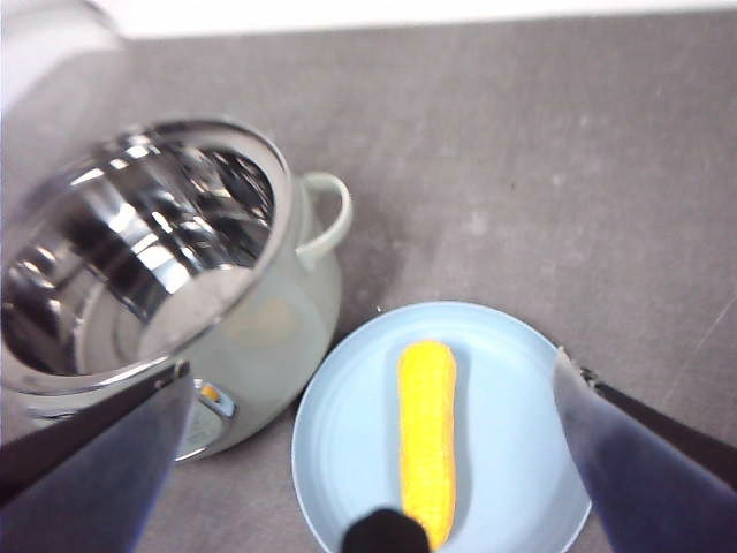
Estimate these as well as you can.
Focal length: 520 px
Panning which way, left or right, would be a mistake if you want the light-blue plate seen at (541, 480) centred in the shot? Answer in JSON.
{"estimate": "left"}
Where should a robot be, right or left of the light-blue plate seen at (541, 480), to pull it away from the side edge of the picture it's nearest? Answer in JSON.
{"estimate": "left"}
